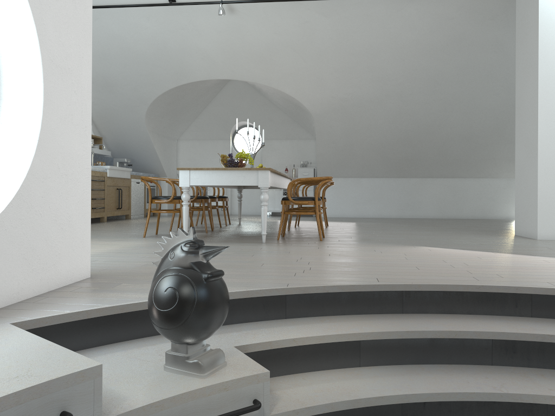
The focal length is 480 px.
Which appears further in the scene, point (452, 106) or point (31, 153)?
point (452, 106)

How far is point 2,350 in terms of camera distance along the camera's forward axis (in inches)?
62.3

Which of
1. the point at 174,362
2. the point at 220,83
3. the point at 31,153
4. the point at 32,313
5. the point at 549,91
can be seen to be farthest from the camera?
the point at 220,83

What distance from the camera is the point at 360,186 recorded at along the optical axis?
11.0 m

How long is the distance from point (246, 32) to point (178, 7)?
1.17 m

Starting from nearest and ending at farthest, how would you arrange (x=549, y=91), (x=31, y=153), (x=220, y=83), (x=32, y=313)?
(x=32, y=313), (x=31, y=153), (x=549, y=91), (x=220, y=83)

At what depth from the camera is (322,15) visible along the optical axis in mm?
7705

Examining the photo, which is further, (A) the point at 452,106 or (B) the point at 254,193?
(B) the point at 254,193

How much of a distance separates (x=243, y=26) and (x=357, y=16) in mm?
1881

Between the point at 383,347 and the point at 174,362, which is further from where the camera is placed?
the point at 383,347

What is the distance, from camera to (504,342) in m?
2.44

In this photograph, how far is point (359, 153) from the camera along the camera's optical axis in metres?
10.3

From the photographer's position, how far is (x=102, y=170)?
8.49m

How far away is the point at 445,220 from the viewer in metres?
10.1

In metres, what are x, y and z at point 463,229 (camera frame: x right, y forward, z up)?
(2.86, 7.38, -0.55)

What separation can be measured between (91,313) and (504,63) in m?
8.16

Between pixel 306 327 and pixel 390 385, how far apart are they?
508 millimetres

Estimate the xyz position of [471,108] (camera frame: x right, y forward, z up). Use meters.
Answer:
(3.67, 9.07, 1.61)

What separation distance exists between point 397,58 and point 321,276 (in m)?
6.22

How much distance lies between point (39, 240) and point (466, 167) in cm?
963

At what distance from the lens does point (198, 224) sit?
26.7 ft

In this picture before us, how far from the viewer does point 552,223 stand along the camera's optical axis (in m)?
5.70

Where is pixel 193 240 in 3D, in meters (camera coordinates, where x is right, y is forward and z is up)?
(-0.33, 1.89, -0.19)
